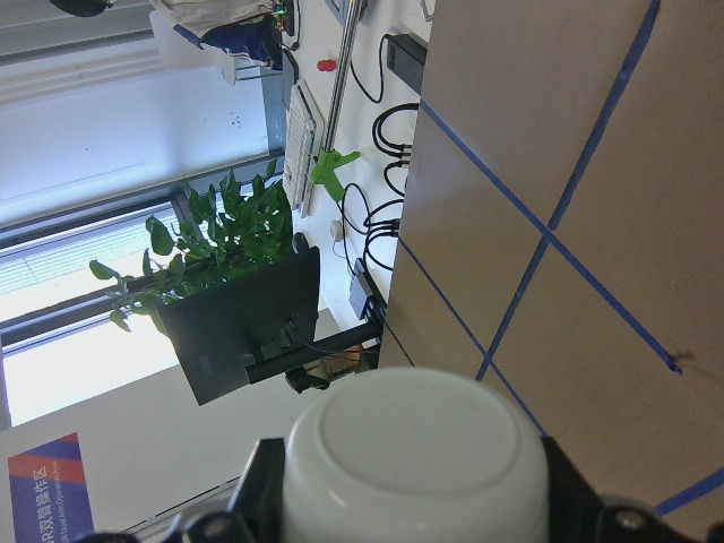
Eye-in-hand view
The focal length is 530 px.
Checking: how far is the surface at (424,448) from the surface at (348,235)?
1. 64 in 2. 30 in 3. 44 in
Answer: 3. 44 in
Checking: how far is the surface at (33,136) from the surface at (419,337)?
1. 226 in 2. 131 in
Answer: 2. 131 in
Checking: how far is the surface at (506,111) from the surface at (286,502)?
1. 9 in 2. 18 in 3. 37 in
Answer: 2. 18 in
does the surface at (348,235) exceed 30 in in distance from the camera
1. No 2. Yes
Answer: 2. Yes
From the camera's point of view, how much farther is the surface at (419,337) than the surface at (424,448)?
1. 30 in 2. 81 in 3. 49 in 4. 18 in
Answer: 1. 30 in
Is the surface at (286,502) out past 2 in from the camera?
1. No 2. Yes
Answer: 2. Yes
